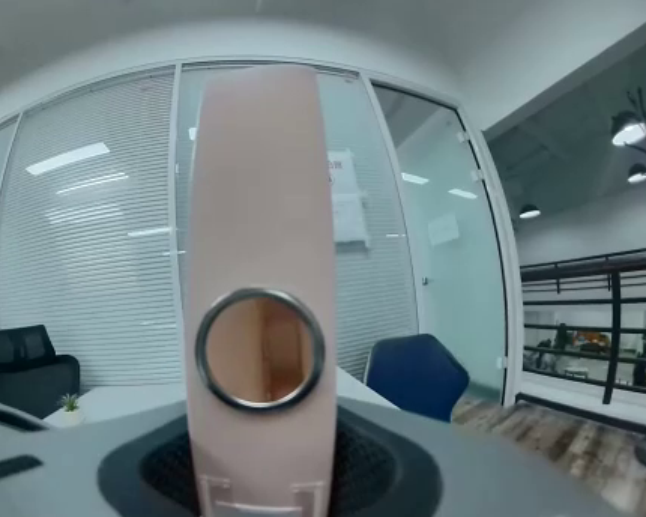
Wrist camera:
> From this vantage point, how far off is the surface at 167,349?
69.8 centimeters
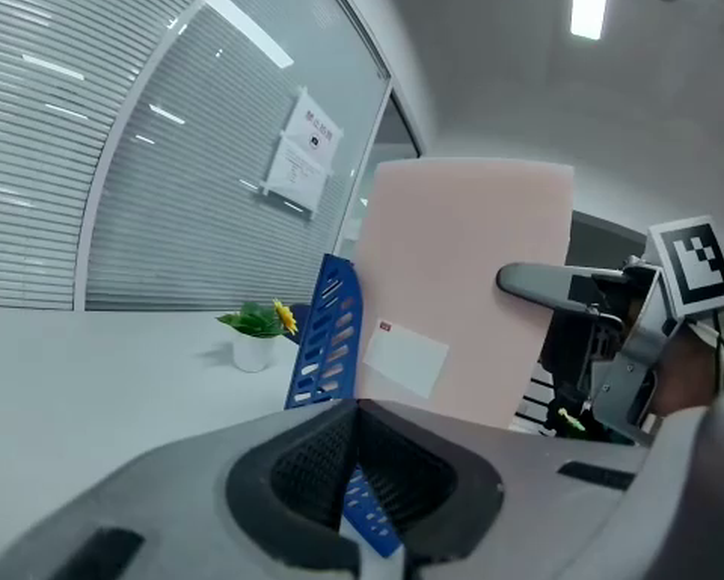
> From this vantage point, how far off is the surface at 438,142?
224.8 centimeters
